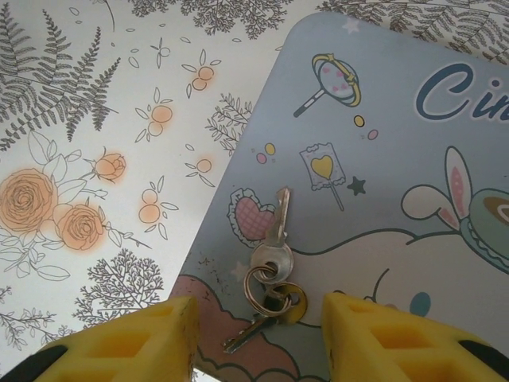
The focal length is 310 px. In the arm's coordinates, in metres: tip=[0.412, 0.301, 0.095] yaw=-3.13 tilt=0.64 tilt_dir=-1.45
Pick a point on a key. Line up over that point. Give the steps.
Key: at (273, 252)
Where the gripper would land: (261, 307)
Offset right in the picture ≈ 0.004 m
Offset up in the picture ≈ 0.017 m
Picture right, in the arm's axes = (cos(yaw), sin(yaw)) = (cos(-3.13), sin(-3.13)) = (-1.000, -0.012)
Picture up, in the arm's axes = (-sin(yaw), cos(yaw)) = (0.012, -1.000)
Move = offset right × picture right + offset up × picture up = 0.004 × (-1.000, -0.012) + 0.017 × (0.012, -1.000) = (-0.004, -0.017) m
Target = tip + move = (0.412, 0.301) + (-0.004, -0.017) = (0.408, 0.284) m
Length of the move = √((-0.004)² + (-0.017)²) = 0.017 m
Lined up to begin with (within 0.02 m)? 0.017 < 0.02, so yes
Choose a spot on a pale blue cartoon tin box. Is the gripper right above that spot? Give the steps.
Pale blue cartoon tin box: at (380, 123)
Where the gripper would land: (261, 307)
Offset right in the picture ≈ 0.041 m
Offset up in the picture ≈ 0.058 m
Picture right, in the arm's axes = (cos(yaw), sin(yaw)) = (cos(-3.13), sin(-3.13)) = (-1.000, -0.012)
Picture up, in the arm's axes = (-sin(yaw), cos(yaw)) = (0.012, -1.000)
Move = offset right × picture right + offset up × picture up = 0.041 × (-1.000, -0.012) + 0.058 × (0.012, -1.000) = (-0.040, -0.058) m
Target = tip + move = (0.412, 0.301) + (-0.040, -0.058) = (0.372, 0.243) m
Length of the move = √((-0.040)² + (-0.058)²) = 0.070 m
Lined up (within 0.02 m)? 0.070 ≥ 0.02, so no
